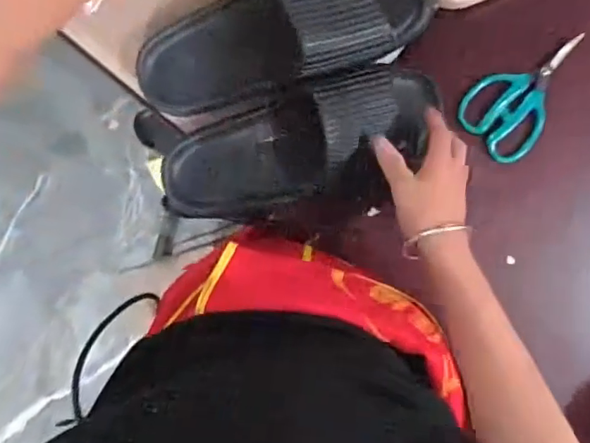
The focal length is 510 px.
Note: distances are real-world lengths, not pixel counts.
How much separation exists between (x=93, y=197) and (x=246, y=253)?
0.971 m

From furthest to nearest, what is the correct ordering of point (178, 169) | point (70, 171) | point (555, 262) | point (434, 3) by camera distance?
point (70, 171) → point (555, 262) → point (178, 169) → point (434, 3)

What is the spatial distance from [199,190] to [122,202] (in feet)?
2.764

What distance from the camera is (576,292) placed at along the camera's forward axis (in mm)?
1106

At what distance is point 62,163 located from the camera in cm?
124.3

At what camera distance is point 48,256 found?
127.1 centimetres

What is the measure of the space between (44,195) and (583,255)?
123.7cm

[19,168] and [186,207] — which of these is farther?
[19,168]

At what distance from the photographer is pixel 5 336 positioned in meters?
1.253

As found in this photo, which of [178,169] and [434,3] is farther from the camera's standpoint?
[178,169]

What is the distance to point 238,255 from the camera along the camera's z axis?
40.5 cm

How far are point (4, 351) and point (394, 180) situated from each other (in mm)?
1142

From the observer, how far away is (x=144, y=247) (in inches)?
50.47

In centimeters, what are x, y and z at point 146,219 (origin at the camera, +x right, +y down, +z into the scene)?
(-35.0, -1.1, 128.2)

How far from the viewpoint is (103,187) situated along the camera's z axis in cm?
127.0

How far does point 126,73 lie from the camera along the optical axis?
0.511 m

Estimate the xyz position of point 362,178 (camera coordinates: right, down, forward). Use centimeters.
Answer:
(7.0, -4.4, 51.0)

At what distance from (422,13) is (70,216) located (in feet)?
3.468

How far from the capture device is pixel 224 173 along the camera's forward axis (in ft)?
1.626

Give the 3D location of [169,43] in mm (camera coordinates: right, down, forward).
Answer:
(-115, -167, 476)

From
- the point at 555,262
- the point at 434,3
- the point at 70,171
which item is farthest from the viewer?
the point at 70,171

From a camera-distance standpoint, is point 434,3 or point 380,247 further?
point 380,247

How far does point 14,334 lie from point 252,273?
3.499 ft
